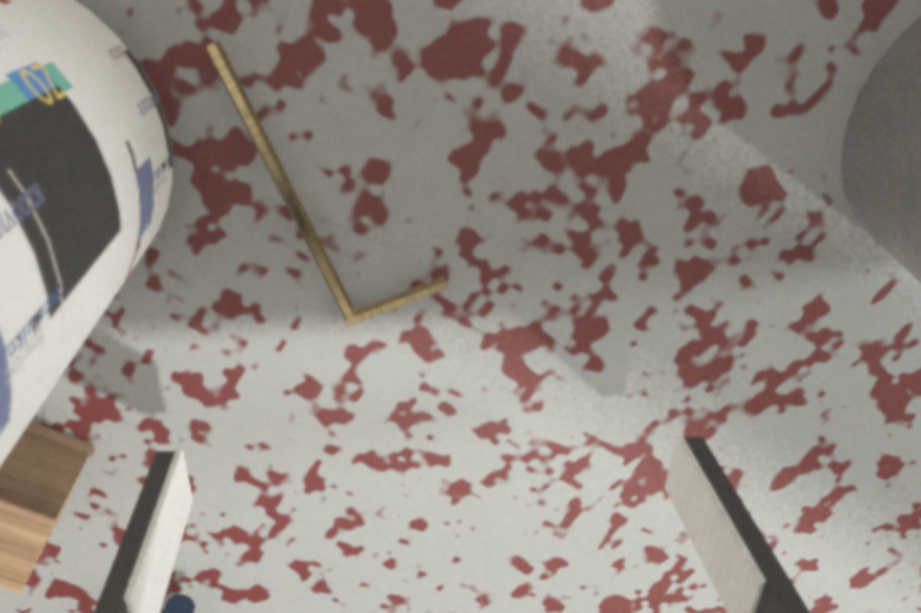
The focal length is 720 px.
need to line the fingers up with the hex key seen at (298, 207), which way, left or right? Left.
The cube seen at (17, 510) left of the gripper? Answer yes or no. Yes
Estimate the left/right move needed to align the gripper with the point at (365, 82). For the point at (365, 82): 1.3 centimeters to the left.
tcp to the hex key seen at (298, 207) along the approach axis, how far 2.1 centimeters more.
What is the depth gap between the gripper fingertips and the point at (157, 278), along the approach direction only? Estimated 2.3 centimeters.
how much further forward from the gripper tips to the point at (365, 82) 2.4 centimeters.
